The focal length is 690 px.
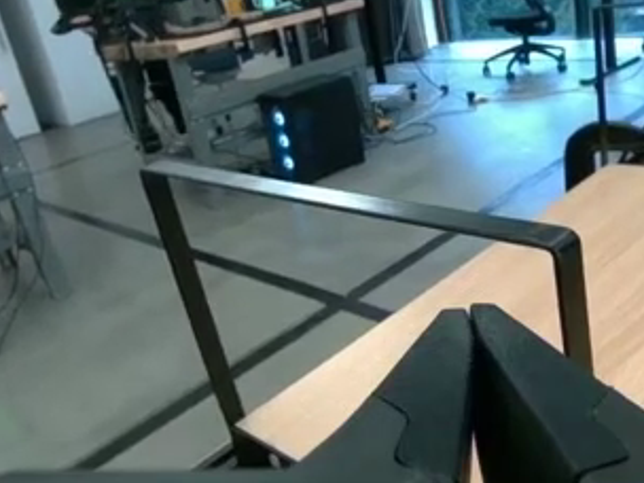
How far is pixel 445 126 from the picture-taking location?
394.0 cm

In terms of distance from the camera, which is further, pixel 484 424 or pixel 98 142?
pixel 98 142

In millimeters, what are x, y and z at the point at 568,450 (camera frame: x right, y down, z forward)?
(22, 19, 60)

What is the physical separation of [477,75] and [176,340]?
3198 mm

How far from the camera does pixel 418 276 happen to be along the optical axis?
2435 millimetres

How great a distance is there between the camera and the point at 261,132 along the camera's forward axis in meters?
3.786

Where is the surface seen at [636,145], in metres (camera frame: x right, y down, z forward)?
(0.317, -0.097, 0.657)

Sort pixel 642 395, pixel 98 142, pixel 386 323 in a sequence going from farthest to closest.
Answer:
pixel 98 142 → pixel 386 323 → pixel 642 395

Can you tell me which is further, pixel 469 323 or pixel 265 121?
pixel 265 121

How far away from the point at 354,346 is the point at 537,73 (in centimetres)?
463.7

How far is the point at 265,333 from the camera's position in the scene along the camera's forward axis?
90.91 inches

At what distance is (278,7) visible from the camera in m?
3.484

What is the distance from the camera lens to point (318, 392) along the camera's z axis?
356 millimetres

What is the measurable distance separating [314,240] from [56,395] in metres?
1.168

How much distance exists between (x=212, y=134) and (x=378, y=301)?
70.99 inches

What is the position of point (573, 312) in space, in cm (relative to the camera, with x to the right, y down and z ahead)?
(6.3, 1.8, 16.7)

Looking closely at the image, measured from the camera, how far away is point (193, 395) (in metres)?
2.074

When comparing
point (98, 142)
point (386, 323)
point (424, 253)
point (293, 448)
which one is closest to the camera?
point (293, 448)

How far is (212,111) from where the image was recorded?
352.5 cm

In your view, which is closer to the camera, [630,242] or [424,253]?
[630,242]

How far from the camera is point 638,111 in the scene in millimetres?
3092

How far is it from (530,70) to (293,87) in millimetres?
2038

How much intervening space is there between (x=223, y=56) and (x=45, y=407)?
6.900ft
